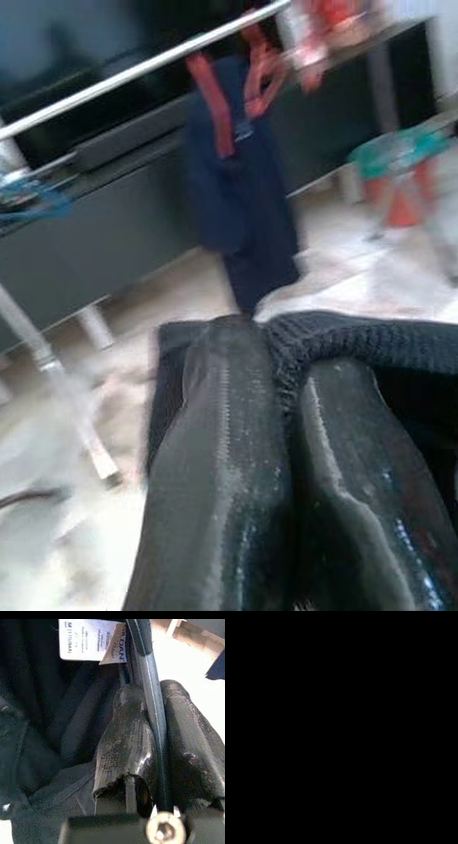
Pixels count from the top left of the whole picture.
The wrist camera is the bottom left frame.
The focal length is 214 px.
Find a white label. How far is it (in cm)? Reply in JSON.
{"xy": [90, 641], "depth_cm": 11.2}
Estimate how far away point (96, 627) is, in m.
0.107
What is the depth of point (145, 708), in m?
0.069
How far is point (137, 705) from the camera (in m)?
0.069
